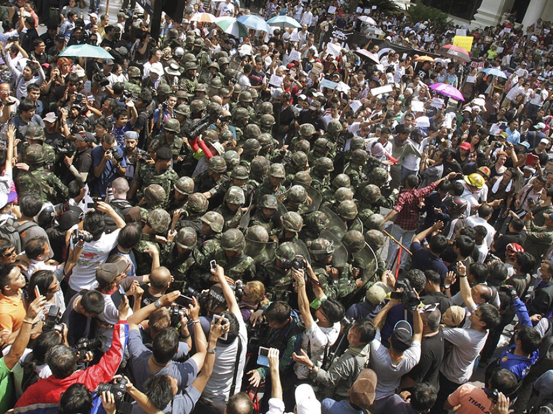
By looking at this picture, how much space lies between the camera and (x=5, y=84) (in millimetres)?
7189

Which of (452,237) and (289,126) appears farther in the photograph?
(289,126)

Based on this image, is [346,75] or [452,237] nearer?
[452,237]

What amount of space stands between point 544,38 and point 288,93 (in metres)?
23.2

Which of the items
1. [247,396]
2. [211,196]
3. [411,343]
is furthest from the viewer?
[211,196]

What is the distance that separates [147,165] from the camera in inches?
255

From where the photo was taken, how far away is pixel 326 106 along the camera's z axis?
11.8m

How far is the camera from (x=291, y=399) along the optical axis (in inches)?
172

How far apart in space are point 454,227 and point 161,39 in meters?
10.1

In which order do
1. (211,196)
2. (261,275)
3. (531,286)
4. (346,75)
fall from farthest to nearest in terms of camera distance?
(346,75) → (531,286) → (211,196) → (261,275)

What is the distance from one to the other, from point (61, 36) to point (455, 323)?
9.73m

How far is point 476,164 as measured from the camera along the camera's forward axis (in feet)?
31.8

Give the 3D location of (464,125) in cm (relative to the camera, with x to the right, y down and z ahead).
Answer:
(469, -203, 1181)

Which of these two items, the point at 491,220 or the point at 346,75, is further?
the point at 346,75

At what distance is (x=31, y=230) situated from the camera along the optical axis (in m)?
4.69

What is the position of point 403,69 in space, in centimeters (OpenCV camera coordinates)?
(453, -489, 1682)

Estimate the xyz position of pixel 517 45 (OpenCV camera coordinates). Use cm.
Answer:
(1274, -851, 2509)

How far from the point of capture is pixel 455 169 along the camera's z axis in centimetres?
936

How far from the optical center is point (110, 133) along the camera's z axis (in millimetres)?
6510

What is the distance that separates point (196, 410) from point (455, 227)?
4829mm

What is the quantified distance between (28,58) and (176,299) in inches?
299

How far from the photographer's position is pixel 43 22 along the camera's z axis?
47.5 feet

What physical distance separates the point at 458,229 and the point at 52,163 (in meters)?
5.77
